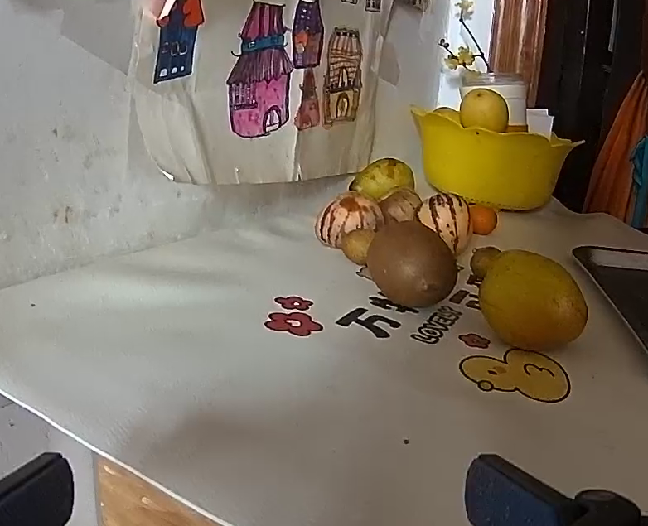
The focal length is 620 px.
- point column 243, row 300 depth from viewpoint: 357 mm
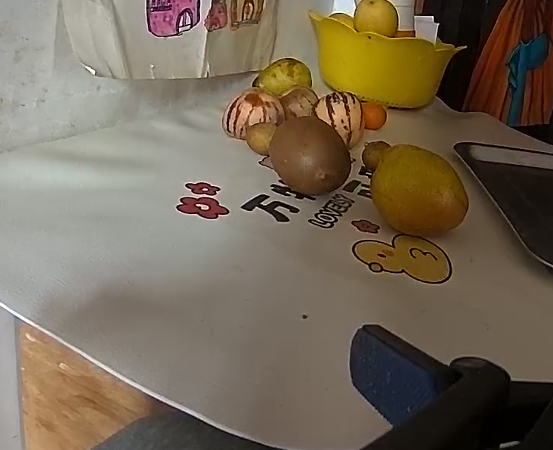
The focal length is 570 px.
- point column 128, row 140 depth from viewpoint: 415 mm
